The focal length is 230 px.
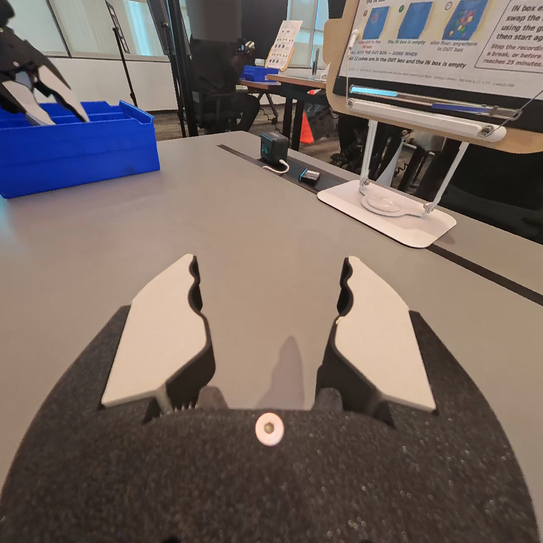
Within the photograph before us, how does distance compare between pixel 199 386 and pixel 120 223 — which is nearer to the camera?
pixel 199 386

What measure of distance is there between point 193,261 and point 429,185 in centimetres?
127.3

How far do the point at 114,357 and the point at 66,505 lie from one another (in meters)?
0.03

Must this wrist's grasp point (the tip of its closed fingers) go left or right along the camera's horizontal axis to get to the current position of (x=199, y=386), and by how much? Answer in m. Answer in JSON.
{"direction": "left", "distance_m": 0.023}

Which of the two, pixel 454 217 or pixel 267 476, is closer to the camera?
pixel 267 476

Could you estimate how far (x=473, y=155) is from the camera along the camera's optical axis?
2.827 feet

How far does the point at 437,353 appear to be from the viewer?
0.233ft

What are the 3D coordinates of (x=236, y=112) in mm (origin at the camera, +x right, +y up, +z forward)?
(-360, 1620, 2328)

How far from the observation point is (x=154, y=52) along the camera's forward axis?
3946 millimetres

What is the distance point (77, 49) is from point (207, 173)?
498.2 cm

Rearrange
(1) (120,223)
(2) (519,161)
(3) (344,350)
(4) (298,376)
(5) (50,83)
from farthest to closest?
(2) (519,161) > (5) (50,83) > (1) (120,223) > (4) (298,376) > (3) (344,350)

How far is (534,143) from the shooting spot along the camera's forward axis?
0.25m

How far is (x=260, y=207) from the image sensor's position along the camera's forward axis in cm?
42.0

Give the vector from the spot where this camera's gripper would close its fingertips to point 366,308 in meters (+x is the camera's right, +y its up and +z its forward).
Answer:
(0.036, -0.024, -0.056)

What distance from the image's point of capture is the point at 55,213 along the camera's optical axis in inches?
14.36

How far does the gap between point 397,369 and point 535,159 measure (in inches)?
44.80

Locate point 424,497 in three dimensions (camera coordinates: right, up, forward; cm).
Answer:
(2.7, -4.0, 4.0)

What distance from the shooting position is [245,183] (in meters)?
0.49

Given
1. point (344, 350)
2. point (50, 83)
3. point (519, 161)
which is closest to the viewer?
point (344, 350)

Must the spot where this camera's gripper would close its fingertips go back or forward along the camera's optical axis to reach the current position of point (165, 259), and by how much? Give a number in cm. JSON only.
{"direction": "forward", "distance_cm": 16.0}

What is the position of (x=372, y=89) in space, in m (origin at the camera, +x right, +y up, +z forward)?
(0.151, 0.273, 0.342)

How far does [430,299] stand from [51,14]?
5463mm

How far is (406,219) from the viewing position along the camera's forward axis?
1.354ft

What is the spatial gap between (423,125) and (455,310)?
0.25 meters

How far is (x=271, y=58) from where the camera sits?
8.314 ft

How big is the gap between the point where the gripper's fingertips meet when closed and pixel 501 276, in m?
0.37

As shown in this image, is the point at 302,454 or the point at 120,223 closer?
the point at 302,454
